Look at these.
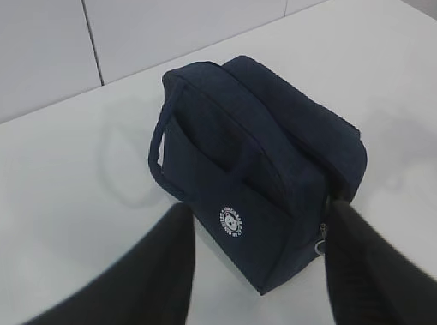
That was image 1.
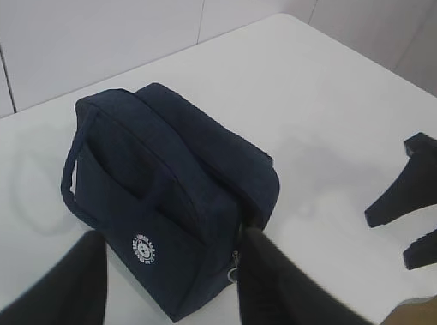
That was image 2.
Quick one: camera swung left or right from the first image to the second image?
right
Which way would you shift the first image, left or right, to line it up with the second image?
left
